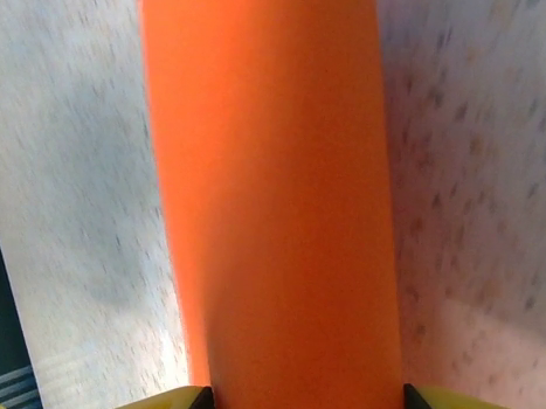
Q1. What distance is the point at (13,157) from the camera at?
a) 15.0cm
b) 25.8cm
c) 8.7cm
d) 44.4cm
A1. d)

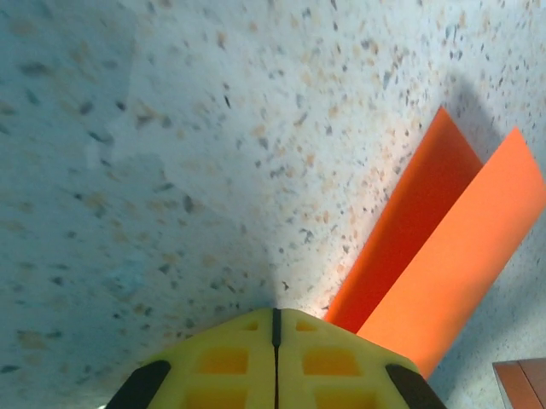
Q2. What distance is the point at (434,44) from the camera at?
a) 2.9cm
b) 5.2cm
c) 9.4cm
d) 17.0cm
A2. c)

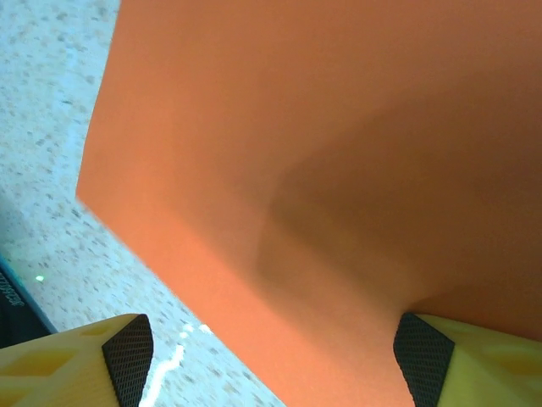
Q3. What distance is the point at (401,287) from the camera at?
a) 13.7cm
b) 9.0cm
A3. b)

